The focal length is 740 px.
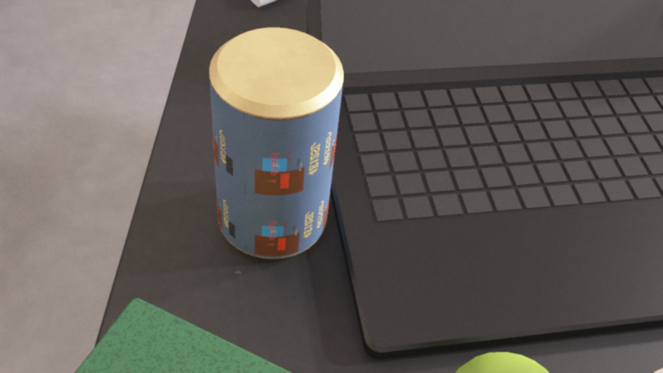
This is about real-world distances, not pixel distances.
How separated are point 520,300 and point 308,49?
0.599 ft

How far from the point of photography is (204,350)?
35.2 centimetres

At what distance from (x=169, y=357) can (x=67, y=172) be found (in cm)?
117.9

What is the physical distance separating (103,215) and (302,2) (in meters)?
0.90

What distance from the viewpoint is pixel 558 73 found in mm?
548

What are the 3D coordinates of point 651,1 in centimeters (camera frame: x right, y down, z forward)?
(23.5, -13.6, 54.6)

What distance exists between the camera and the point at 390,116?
50.4 cm

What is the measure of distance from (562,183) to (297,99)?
0.21 metres

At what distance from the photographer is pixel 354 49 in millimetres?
515

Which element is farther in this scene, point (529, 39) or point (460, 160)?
point (529, 39)

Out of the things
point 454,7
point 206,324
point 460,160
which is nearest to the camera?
point 206,324

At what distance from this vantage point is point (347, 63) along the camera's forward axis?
0.52 metres

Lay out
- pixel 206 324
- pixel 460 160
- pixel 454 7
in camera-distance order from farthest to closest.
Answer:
pixel 454 7 > pixel 460 160 > pixel 206 324

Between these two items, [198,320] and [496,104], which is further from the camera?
[496,104]

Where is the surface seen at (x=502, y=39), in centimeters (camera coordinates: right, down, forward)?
(12.3, -10.5, 53.3)

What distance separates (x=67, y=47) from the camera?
1677mm

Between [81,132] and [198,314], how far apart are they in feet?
3.93

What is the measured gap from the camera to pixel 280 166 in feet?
1.22

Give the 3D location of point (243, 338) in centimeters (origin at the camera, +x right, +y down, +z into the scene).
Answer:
(-4.7, 8.2, 40.1)

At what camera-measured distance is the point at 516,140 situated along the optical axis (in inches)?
19.63

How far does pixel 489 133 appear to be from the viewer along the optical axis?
0.50m

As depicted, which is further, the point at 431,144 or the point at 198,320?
the point at 431,144

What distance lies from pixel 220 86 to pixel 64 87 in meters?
1.35
